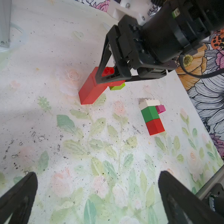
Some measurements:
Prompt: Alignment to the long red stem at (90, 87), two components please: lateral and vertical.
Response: left 1.8 centimeters, up 0.6 centimeters

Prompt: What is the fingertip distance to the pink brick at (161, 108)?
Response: roughly 37.1 centimeters

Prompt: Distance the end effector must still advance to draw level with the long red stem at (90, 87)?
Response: roughly 19.0 centimeters

